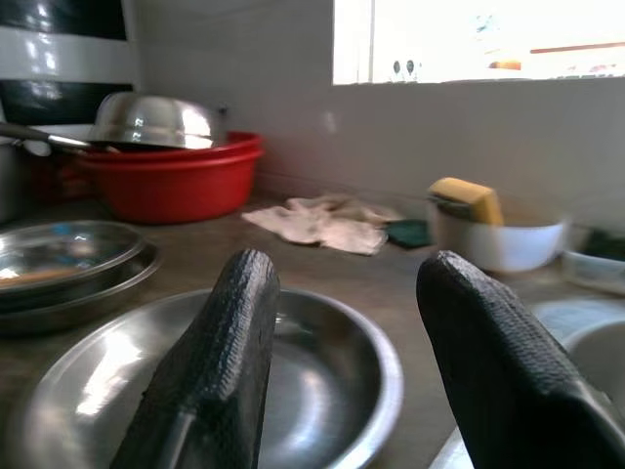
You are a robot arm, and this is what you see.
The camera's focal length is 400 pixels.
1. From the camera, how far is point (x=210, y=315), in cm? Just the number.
6.9
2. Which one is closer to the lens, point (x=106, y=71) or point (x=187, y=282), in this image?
point (x=187, y=282)
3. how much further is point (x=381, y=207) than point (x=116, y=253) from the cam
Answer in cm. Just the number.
21.3
